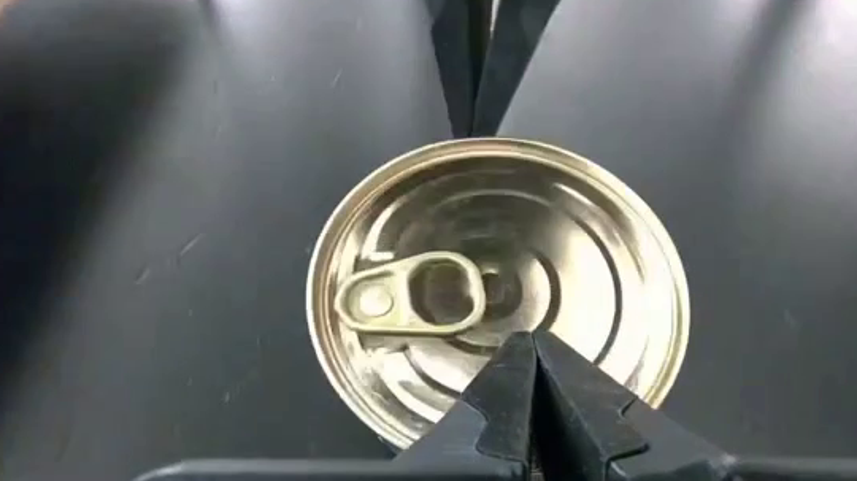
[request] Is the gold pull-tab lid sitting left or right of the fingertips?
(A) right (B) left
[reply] B
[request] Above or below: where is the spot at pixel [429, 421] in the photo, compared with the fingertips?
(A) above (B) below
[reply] B
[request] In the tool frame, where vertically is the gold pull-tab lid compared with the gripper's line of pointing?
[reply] up: 0.4 inches
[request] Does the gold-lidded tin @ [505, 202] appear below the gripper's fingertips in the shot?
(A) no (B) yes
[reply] A
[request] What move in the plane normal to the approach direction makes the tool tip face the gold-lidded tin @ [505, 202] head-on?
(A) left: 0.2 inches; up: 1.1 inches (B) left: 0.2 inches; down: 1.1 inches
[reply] A
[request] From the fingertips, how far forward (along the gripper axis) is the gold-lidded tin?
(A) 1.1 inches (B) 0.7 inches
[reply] A
